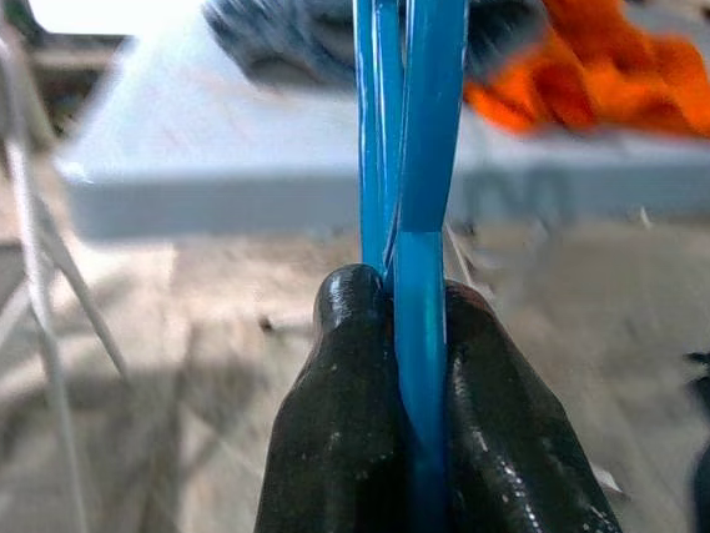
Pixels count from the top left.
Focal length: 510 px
Give me the range from the camera to pixel 437,459. Answer in mm. Format: JSON Answer: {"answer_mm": 63}
Give me the range from the camera to pixel 412,298. Answer in mm. Format: JSON Answer: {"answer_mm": 68}
Give me the range from the camera to the blue bars at 413,150. Answer in mm. Format: JSON Answer: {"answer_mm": 67}
Give me the range from the camera to pixel 512,165. Answer in mm. Format: JSON Answer: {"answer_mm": 296}
Give me the range from the camera to pixel 691,112. Answer in mm. Format: JSON Answer: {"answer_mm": 352}
Give me the range from the camera to pixel 9,40. Answer in mm. Format: JSON Answer: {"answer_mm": 644}
